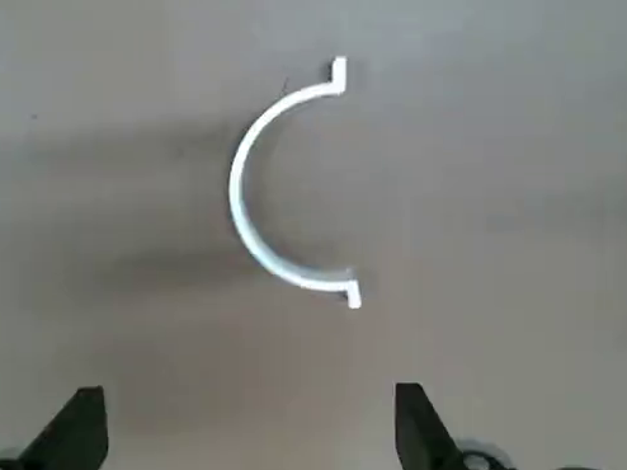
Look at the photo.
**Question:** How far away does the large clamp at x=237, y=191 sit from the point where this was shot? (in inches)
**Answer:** 14.6 inches

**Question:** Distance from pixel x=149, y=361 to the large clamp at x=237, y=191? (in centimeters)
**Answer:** 17.4 centimeters

